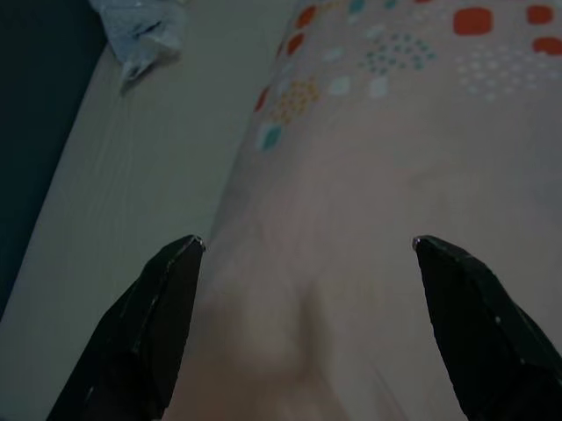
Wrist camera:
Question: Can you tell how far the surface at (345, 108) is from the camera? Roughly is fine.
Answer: 0.31m, roughly.

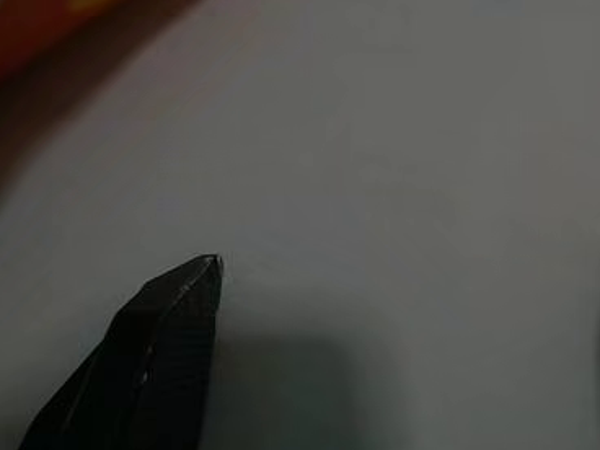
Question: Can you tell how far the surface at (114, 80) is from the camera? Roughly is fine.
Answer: 0.15m, roughly.

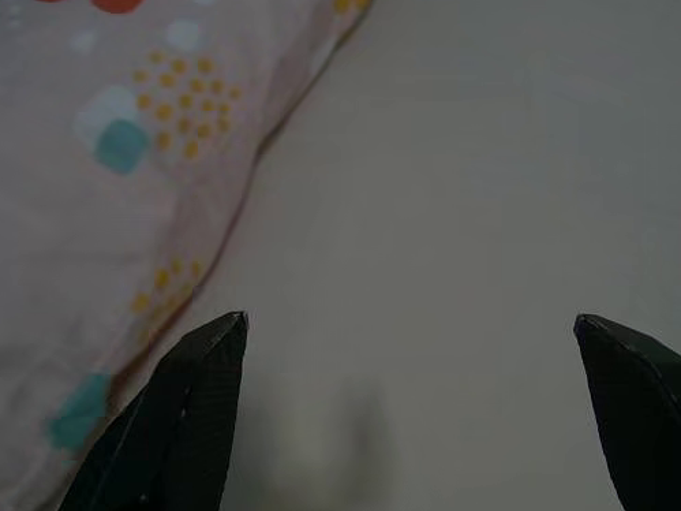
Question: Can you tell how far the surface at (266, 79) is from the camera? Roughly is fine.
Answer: 0.30m, roughly.

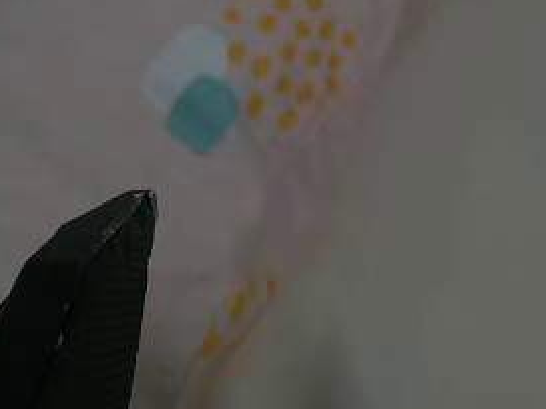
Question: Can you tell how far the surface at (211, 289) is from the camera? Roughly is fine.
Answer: 0.25m, roughly.

